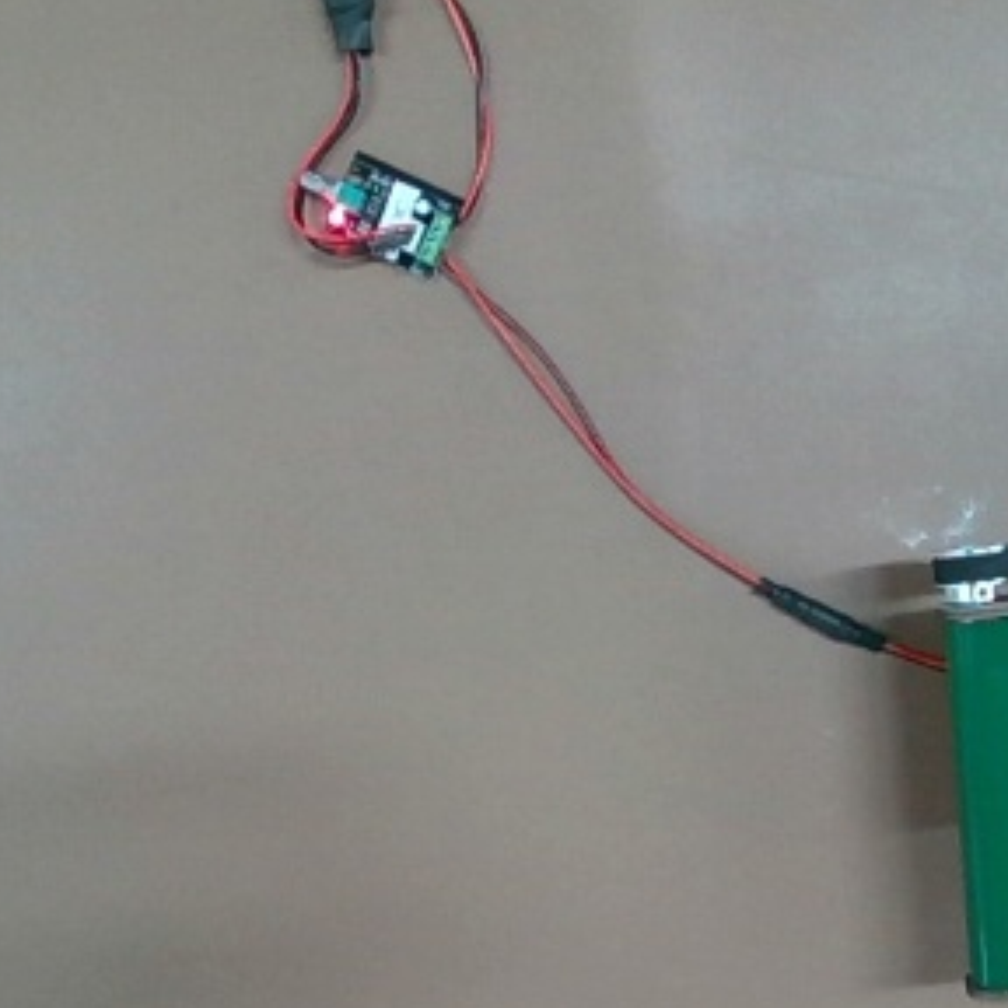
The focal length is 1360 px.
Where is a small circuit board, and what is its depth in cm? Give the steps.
Position in the image: (383, 208)
Opposite edges: (334, 186), (447, 242)
Apparent span = sqrt((447 - 334)^2 + (242 - 186)^2) = 126 px
Real span ≈ 5.1 cm
Distance from the camera = focal length * real span / apparent span = 1360 * 5.1 / 126 = 55.0 cm
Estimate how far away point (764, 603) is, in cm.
58.1
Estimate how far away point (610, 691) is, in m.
0.589
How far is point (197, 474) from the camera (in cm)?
58.0
